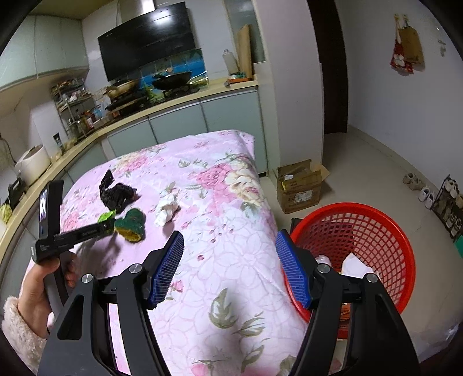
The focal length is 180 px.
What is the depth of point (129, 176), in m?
0.431
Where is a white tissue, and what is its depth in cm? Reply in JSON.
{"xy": [167, 204], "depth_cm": 27.0}
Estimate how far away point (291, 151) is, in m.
1.024
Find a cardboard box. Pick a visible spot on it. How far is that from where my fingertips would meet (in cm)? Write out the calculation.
Where the fingertips would meet: at (231, 239), depth ≈ 12.9 cm
Cardboard box: at (299, 180), depth ≈ 97.2 cm
Forward = object depth - fingertip depth = 97.2 - 12.9 = 84.3 cm
Right of the fingertips ≈ 40.2 cm
Down from the fingertips ≈ -9.0 cm
Distance = √(forward² + right² + down²) = √(84.3² + 40.2² + (-9.0)²) = 93.8 cm
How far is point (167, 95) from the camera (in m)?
1.199
